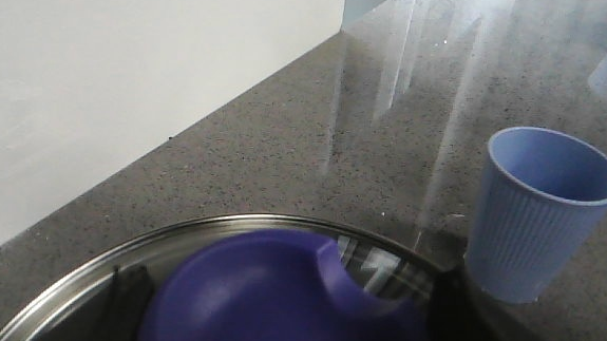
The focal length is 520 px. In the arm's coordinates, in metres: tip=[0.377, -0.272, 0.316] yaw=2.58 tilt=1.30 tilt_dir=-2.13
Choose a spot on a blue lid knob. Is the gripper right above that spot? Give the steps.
Blue lid knob: at (280, 336)
Spot straight below the gripper: (293, 316)
Offset right in the image ≈ -0.003 m
Offset up in the image ≈ -0.005 m
Image right, in the arm's axes = (cos(yaw), sin(yaw)) = (cos(2.58), sin(2.58)) = (-0.846, 0.533)
Image up, in the arm's axes = (-sin(yaw), cos(yaw)) = (-0.533, -0.846)
Move = offset right × image right + offset up × image up = -0.003 × (-0.846, 0.533) + (-0.005) × (-0.533, -0.846) = (0.005, 0.003) m
New position = tip + move = (0.377, -0.272) + (0.005, 0.003) = (0.382, -0.269) m
Length of the move = √(0.005² + 0.003²) = 0.006 m
Lined up (within 0.02 m)? 0.006 < 0.02, so yes
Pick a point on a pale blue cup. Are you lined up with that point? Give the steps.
Pale blue cup: at (545, 210)
Spot straight below the gripper: (293, 316)
Offset right in the image ≈ 0.158 m
Offset up in the image ≈ 0.167 m
Image right, in the arm's axes = (cos(yaw), sin(yaw)) = (cos(2.58), sin(2.58)) = (-0.846, 0.533)
Image up, in the arm's axes = (-sin(yaw), cos(yaw)) = (-0.533, -0.846)
Move = offset right × image right + offset up × image up = 0.158 × (-0.846, 0.533) + 0.167 × (-0.533, -0.846) = (-0.223, -0.057) m
New position = tip + move = (0.377, -0.272) + (-0.223, -0.057) = (0.154, -0.329) m
Length of the move = √((-0.223)² + (-0.057)²) = 0.230 m
Lined up (within 0.02 m)? 0.230 ≥ 0.02, so no
